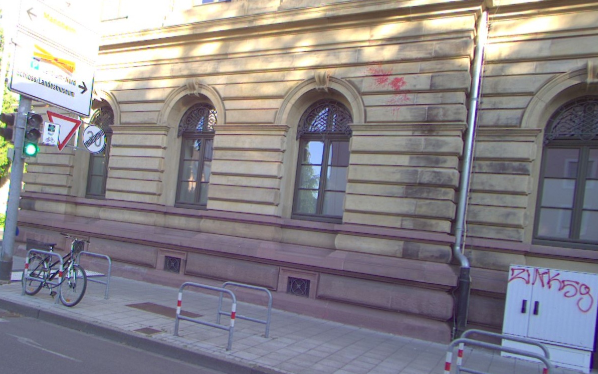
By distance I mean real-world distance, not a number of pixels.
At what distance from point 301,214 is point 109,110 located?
6360 mm

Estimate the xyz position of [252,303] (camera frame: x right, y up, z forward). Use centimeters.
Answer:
(-94, -224, 977)

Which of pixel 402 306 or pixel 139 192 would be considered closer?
pixel 402 306

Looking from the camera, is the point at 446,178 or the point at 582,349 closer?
the point at 582,349

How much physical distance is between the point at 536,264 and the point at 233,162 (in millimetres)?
5915

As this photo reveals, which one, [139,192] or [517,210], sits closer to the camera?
[517,210]

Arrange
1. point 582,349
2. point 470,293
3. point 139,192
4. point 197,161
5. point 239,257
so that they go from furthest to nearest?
point 197,161 > point 139,192 > point 239,257 > point 470,293 > point 582,349

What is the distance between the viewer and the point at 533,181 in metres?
8.86

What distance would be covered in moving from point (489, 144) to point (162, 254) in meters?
6.98

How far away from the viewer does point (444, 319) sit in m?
8.47

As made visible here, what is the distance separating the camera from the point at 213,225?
10.6 metres

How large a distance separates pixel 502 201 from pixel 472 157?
876 millimetres

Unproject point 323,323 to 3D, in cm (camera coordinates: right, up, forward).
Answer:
(43, -236, 890)

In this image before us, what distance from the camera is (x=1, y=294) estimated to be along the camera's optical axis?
25.3 feet

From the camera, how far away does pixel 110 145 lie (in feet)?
39.7

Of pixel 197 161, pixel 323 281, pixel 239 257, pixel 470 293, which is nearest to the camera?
pixel 470 293

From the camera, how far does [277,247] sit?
10071mm

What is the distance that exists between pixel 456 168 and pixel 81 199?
31.1 feet

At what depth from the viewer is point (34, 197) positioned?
42.7 feet

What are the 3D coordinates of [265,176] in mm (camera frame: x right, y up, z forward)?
(-718, 205, 10307)

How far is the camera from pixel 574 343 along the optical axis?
25.2ft

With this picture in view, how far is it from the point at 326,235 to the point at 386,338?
2.48m

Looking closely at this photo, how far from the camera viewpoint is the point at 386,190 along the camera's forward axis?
9.34m
